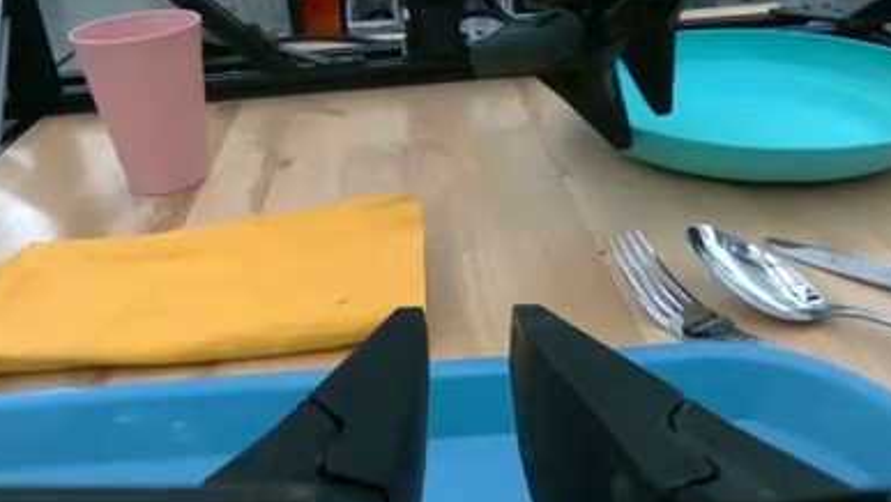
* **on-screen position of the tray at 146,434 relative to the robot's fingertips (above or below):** below
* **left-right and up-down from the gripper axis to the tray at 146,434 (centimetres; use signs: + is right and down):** (-10.4, 12.4)
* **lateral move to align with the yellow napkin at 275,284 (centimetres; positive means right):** -7.0
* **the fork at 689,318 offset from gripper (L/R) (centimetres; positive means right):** 12.0
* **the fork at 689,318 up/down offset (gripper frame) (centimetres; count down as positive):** 10.6
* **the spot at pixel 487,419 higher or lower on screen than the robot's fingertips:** lower
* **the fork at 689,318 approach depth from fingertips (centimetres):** 19.3
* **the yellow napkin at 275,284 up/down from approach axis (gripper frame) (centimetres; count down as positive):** 11.2
